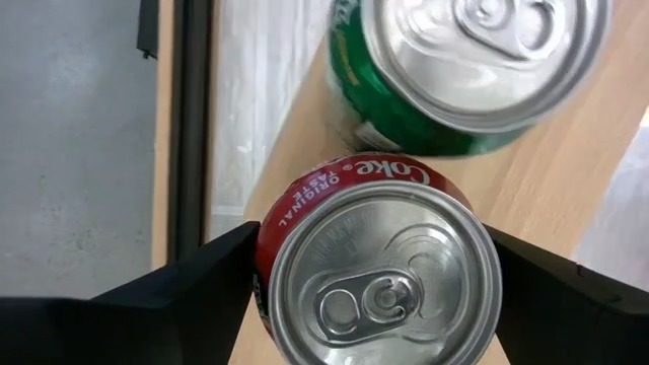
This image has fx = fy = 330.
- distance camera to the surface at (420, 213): 78 millimeters
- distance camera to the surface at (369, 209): 78 millimeters
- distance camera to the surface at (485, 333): 78 millimeters
